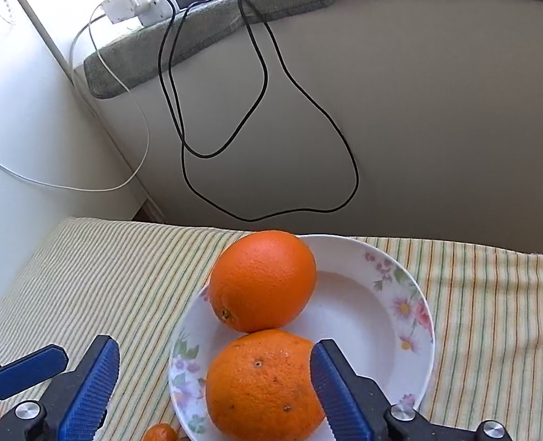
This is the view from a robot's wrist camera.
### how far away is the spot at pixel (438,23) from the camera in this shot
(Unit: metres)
0.282 m

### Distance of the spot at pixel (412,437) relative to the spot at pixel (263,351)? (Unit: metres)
0.118 m

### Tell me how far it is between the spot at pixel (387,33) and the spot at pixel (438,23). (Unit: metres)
0.059 m

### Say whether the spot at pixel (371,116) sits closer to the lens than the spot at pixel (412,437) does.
no

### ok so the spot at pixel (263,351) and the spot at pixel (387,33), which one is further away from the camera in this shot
the spot at pixel (387,33)

